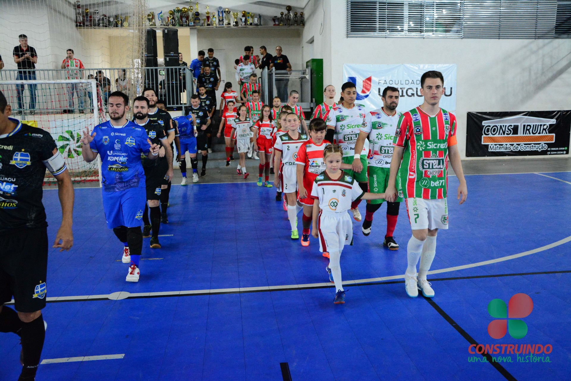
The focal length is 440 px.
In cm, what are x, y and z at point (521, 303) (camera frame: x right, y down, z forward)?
(226, 108, 422)

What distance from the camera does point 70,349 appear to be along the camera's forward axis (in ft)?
11.7

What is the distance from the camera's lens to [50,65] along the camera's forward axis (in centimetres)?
1620

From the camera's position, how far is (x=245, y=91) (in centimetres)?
1577

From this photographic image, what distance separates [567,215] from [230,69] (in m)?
16.2

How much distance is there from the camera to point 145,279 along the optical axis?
16.7 feet

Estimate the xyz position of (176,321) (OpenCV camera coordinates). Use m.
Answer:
(-1.00, 1.19, 4.04)

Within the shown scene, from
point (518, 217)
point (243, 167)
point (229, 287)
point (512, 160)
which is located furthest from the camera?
point (512, 160)

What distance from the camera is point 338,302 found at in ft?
14.0

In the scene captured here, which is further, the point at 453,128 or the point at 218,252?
the point at 218,252

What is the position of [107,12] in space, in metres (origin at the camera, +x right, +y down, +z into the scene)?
(-7.06, -7.05, 17.52)

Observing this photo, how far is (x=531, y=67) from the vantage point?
15266 millimetres

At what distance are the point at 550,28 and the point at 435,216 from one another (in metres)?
14.6

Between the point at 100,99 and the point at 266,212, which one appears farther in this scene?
the point at 100,99

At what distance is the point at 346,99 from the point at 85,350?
477 centimetres

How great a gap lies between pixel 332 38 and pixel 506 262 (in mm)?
10575

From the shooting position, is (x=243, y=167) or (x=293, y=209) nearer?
(x=293, y=209)

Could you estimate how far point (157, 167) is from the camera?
6348mm

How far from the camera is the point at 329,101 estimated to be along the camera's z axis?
7910mm

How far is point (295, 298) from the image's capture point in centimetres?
446

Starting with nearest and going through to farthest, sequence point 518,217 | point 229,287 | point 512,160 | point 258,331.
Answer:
point 258,331
point 229,287
point 518,217
point 512,160

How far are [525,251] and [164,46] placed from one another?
12.7 meters

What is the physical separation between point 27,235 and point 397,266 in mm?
3967
